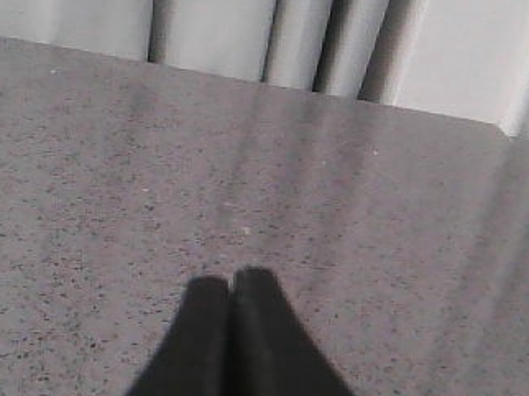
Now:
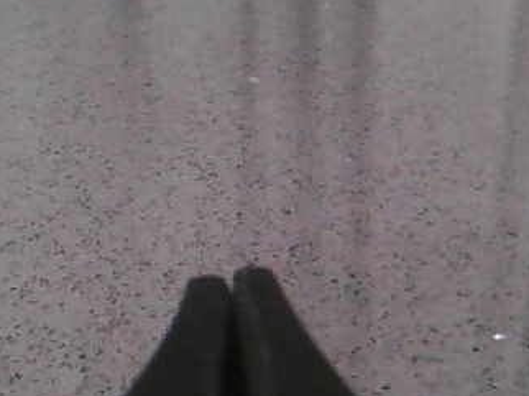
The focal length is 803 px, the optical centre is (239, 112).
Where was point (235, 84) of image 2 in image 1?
[229, 231]
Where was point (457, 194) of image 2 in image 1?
out of view
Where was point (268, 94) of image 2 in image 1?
[256, 251]
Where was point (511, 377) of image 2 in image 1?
out of view
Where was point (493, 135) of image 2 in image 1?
[446, 353]
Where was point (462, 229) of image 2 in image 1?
out of view
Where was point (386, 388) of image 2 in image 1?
out of view
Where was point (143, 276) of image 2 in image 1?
out of view
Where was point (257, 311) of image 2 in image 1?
on the gripper
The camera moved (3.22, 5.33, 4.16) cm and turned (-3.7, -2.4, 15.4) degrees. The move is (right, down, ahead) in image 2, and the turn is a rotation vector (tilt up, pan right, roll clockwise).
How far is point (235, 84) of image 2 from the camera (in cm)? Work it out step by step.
Match in image 1: (229, 231)
Lens distortion: small
With the camera's turn undone = (229, 231) rotated by (3.7, 2.4, -15.4) degrees = (287, 173)
Shift in y = 173 − 84 = 89 px
Pixels from centre = 173 − 112 = 61 px
Depth = (focal length × move down − pixels from centre × move ahead) / shift = (803 × 5.33 − 61 × 4.16) / 89 = (4279.99 − 253.76) / 89 = 4026.23 / 89 = 45.2 cm
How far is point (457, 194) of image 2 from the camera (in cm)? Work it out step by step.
Match in image 1: out of view, so can't triangulate
Depth ≈ 34.6 cm
